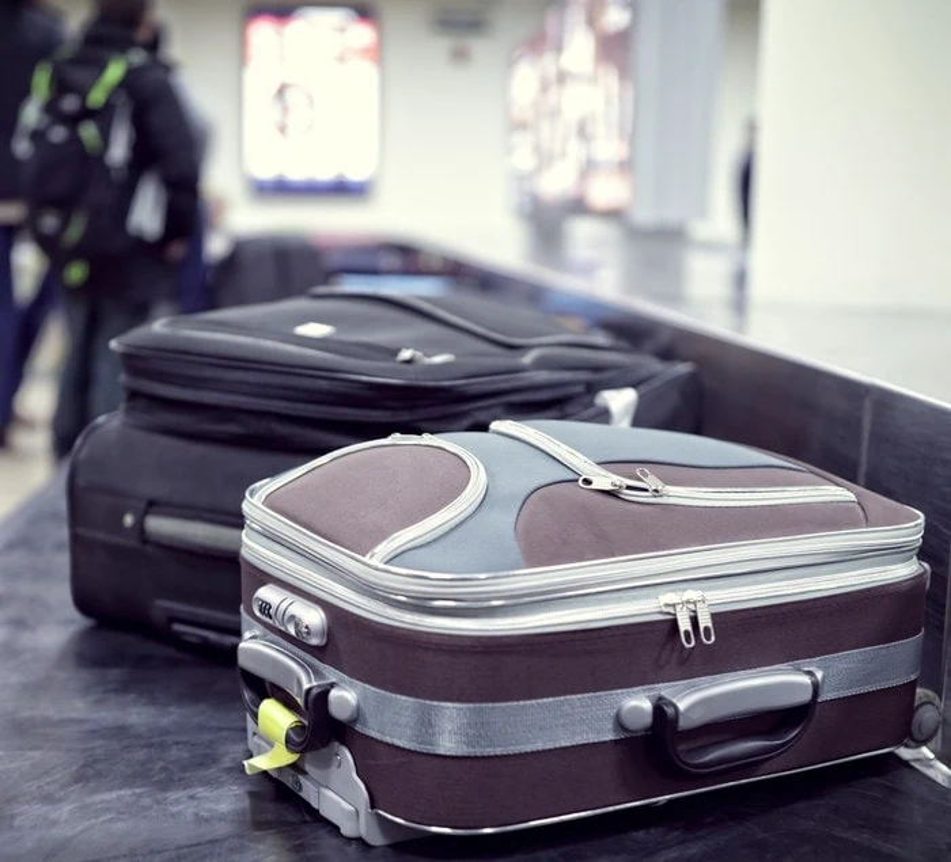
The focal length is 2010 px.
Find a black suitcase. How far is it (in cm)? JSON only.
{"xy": [298, 417], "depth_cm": 194.6}
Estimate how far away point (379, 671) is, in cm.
154.1
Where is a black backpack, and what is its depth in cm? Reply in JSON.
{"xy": [79, 160], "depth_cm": 431.0}
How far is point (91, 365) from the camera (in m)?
4.717
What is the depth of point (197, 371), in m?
1.987
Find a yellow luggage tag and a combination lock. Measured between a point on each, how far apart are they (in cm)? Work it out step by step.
Yellow luggage tag: pixel (275, 735), depth ≈ 161.9 cm
Combination lock: pixel (291, 615), depth ≈ 160.7 cm
Gap across the image ≈ 9.9 cm
Depth gap = 161.9 − 160.7 = 1.2 cm
Straight-line distance = √(gap across the image² + depth gap²) = √(9.9² + 1.2²) = 10.0 cm
